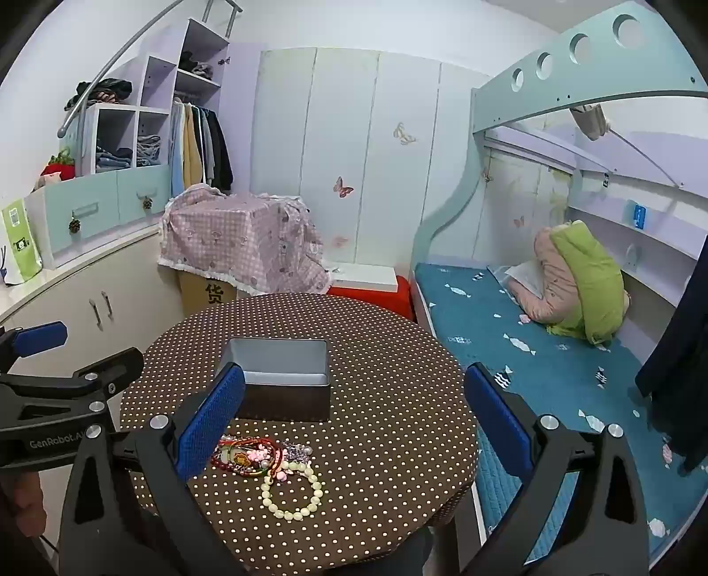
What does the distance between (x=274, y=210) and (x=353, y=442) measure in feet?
3.835

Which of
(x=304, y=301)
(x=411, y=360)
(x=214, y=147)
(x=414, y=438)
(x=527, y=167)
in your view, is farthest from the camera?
(x=527, y=167)

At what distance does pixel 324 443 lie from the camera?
291mm

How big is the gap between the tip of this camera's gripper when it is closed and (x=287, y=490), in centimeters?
21.3

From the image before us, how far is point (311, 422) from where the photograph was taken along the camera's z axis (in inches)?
12.60

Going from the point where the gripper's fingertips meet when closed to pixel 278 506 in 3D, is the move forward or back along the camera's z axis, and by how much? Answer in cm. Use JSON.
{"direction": "forward", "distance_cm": 7.6}

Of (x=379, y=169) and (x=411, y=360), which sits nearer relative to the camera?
(x=411, y=360)

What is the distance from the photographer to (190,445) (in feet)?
0.198

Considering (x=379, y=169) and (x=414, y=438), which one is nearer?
(x=414, y=438)

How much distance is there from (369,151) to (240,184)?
2.740 ft

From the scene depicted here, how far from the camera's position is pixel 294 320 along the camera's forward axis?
543 mm

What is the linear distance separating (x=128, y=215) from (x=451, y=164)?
69.62 inches

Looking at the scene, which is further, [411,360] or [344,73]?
[344,73]

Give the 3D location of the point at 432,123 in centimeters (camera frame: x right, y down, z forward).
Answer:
(48.4, -101.2, 140.3)

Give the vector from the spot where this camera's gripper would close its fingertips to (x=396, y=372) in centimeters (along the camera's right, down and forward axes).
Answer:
(6.8, 9.8, 29.4)

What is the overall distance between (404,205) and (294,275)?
79.5 centimetres

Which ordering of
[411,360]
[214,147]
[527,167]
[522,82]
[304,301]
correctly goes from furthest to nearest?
[527,167] > [214,147] > [522,82] > [304,301] > [411,360]

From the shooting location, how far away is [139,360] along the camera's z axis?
11.9 cm

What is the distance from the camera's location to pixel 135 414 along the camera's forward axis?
0.261 metres

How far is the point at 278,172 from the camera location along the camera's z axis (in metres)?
1.580

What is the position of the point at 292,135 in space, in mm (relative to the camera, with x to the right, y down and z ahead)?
(-376, -955, 1481)

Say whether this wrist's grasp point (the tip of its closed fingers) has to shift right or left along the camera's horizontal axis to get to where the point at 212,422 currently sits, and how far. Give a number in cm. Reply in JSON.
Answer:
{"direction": "left", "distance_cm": 5.0}

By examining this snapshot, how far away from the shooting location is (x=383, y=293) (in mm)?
1515

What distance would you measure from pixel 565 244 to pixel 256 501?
149.3 cm

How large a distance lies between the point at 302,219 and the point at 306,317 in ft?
3.234

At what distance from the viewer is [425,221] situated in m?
1.647

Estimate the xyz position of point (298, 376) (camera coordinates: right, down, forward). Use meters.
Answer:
(-0.082, 0.132, 0.391)
